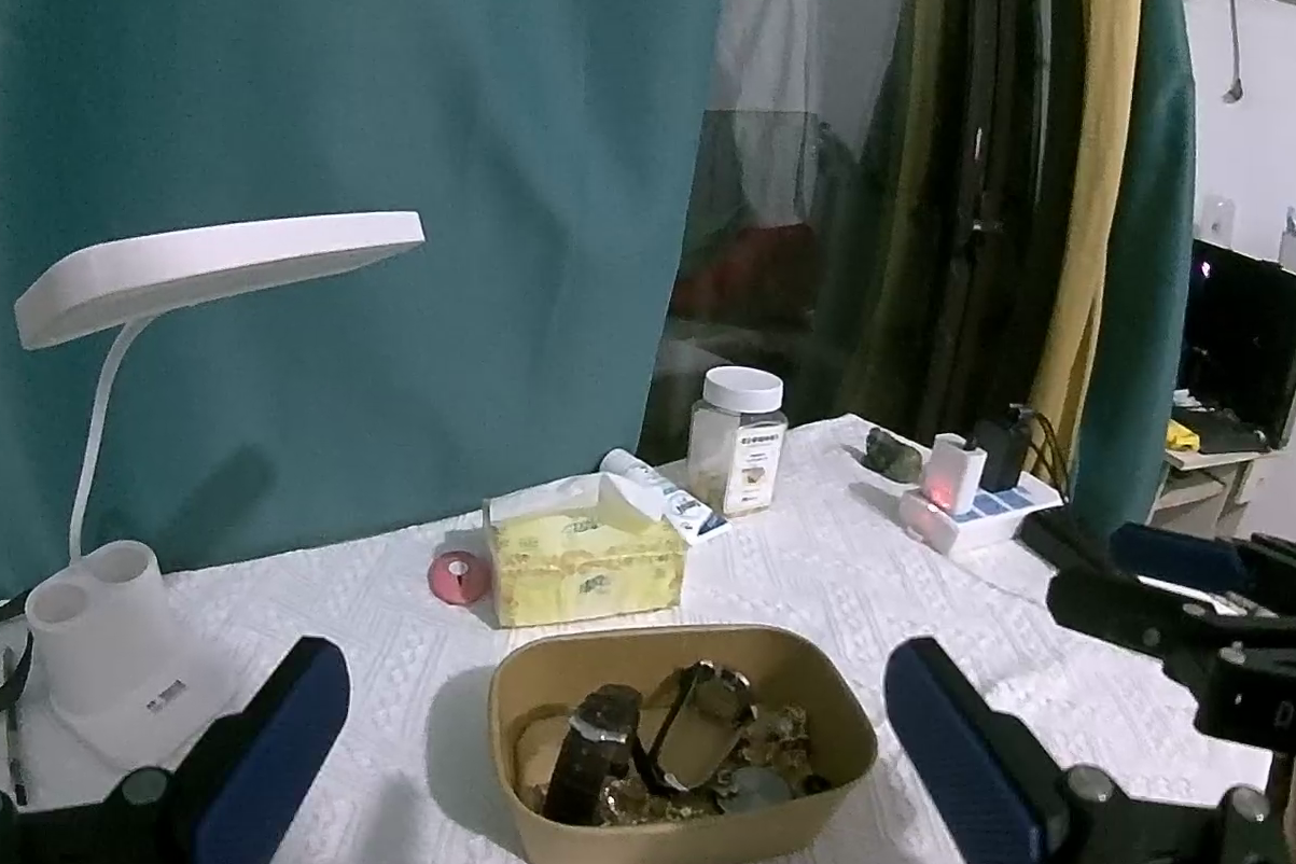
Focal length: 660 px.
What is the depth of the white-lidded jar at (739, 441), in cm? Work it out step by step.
Actual size ≈ 7.7 cm
Endpoints: (690, 436), (781, 447)
Size in pixels = √((781 − 690)² + (447 − 436)²) = 92 px
Depth = focal length × actual size ÷ size in pixels = 660 × 7.7 ÷ 92 = 55.2 cm
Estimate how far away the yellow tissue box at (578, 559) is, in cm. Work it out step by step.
Actual size ≈ 11.9 cm
Endpoints: (494, 568), (686, 548)
Size in pixels = √((686 − 494)² + (568 − 548)²) = 193 px
Depth = focal length × actual size ÷ size in pixels = 660 × 11.9 ÷ 193 = 40.7 cm
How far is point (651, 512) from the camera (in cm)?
40.9
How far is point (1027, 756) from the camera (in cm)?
6.5
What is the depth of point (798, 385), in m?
1.58
